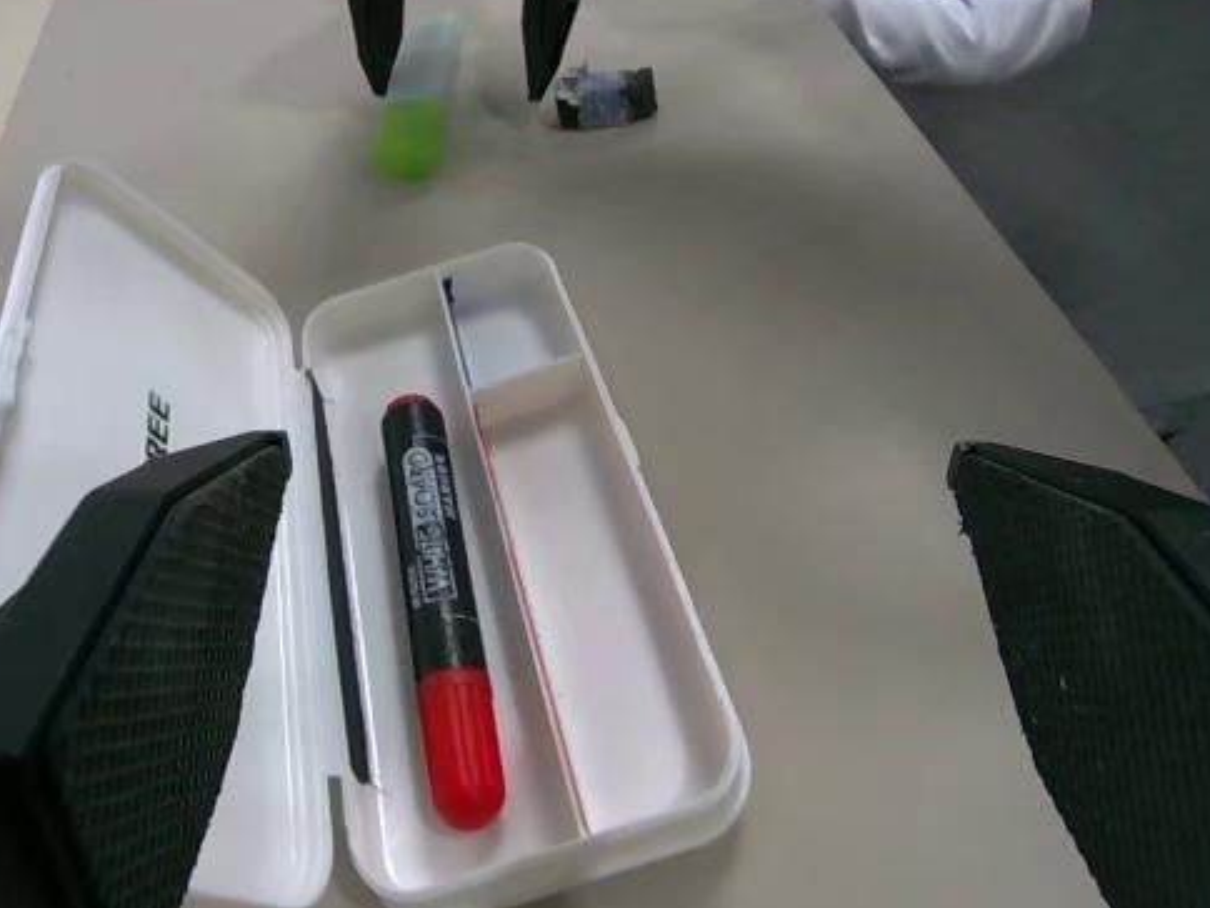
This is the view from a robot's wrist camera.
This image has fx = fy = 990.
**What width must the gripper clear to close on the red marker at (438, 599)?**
around 0.016 m

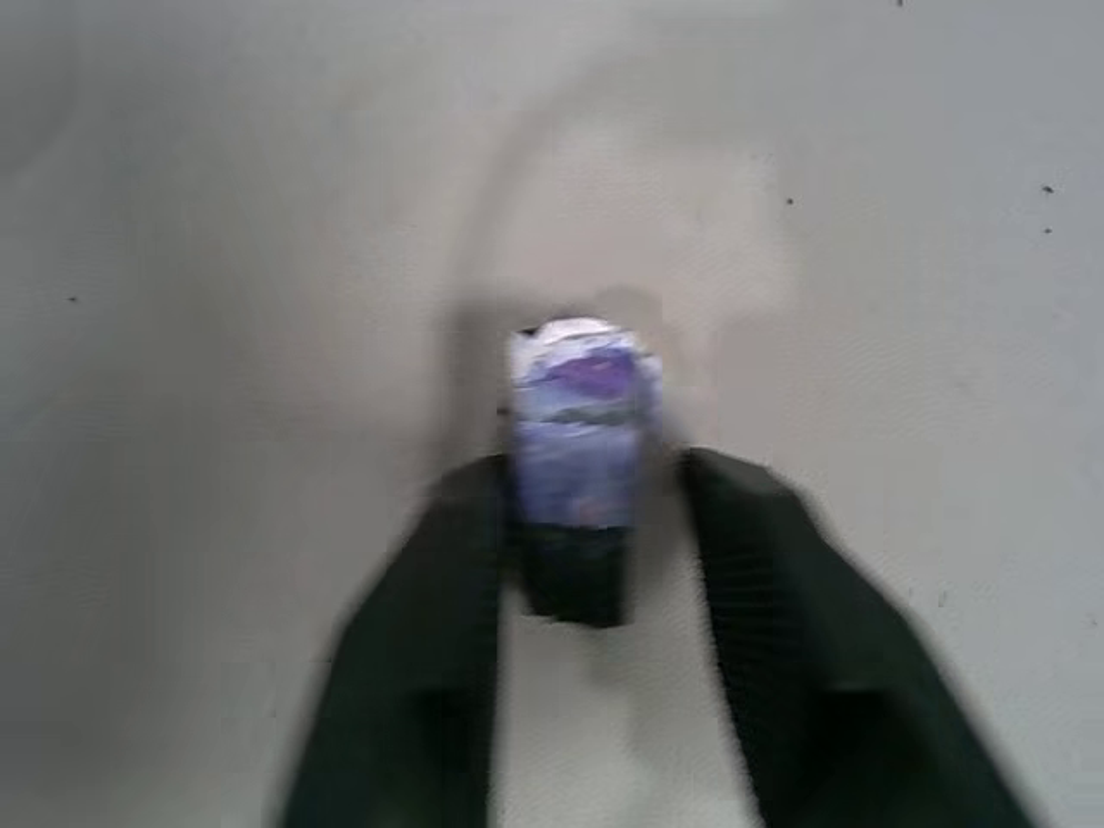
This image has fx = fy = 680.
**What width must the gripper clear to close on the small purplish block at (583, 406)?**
around 0.017 m

